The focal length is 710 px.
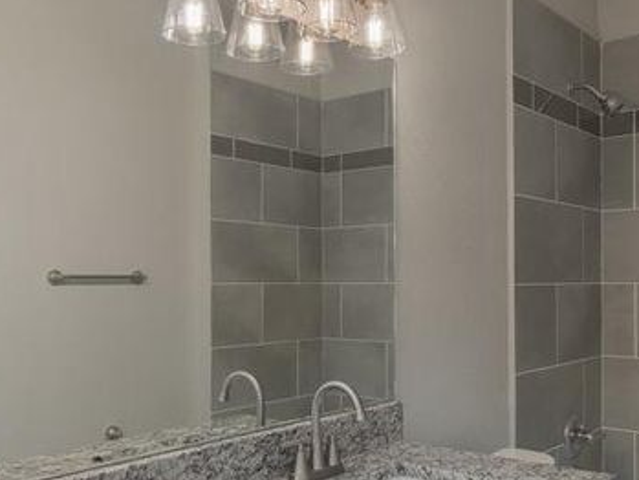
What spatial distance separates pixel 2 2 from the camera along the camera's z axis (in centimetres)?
112

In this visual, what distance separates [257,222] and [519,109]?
116 centimetres

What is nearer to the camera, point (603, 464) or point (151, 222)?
point (151, 222)

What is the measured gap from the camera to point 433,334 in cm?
193

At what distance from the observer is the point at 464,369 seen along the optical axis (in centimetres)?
202

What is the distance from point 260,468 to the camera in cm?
141

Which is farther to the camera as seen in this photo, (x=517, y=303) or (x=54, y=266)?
(x=517, y=303)

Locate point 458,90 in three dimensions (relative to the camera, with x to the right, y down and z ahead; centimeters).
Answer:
(41, -43, 207)

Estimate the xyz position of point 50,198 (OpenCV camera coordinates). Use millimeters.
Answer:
(-431, -63, 1159)

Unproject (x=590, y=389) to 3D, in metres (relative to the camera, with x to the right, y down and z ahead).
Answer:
(1.02, 0.57, 2.63)

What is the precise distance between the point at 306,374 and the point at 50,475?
653 millimetres

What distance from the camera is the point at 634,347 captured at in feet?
8.71

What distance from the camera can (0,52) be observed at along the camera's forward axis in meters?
1.11

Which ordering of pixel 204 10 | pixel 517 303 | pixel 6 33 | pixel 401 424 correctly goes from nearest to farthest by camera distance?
pixel 6 33 < pixel 204 10 < pixel 401 424 < pixel 517 303

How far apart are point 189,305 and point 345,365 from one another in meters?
0.49

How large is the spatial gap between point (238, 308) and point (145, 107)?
45cm

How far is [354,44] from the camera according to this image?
1.72m

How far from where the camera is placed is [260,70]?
155cm

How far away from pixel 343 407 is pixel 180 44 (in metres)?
0.91

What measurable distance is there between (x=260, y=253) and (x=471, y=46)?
3.37ft

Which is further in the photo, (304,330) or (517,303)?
(517,303)

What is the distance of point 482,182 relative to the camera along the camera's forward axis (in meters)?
2.14

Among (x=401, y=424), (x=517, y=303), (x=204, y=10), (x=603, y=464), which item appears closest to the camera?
(x=204, y=10)
